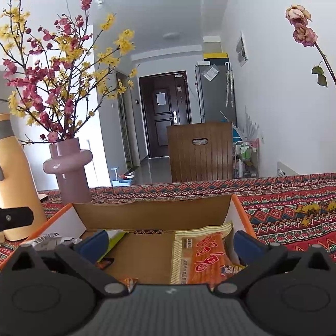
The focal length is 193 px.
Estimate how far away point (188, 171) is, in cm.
115.6
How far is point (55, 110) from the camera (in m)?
0.37
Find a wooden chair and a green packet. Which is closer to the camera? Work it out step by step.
Wooden chair: pixel (201, 151), depth ~ 111.2 cm
Green packet: pixel (116, 237), depth ~ 31.7 cm
Depths: 31.7 < 111.2
Answer: green packet
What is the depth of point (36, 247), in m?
0.18
